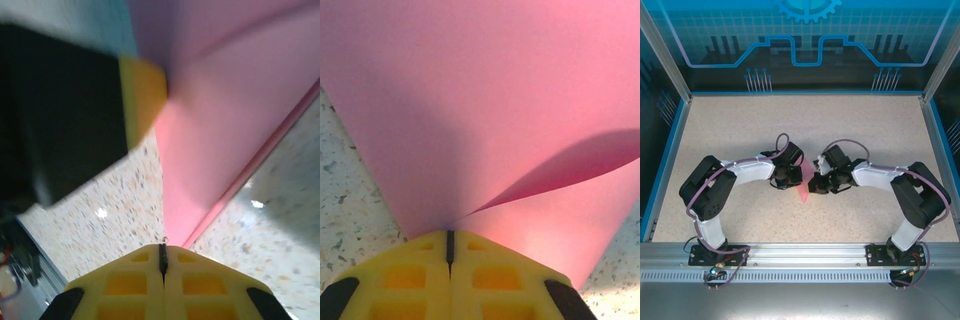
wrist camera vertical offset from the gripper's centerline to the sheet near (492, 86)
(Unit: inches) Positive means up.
+1.9
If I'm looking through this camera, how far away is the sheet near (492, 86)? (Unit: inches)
3.2
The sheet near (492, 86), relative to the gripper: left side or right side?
right
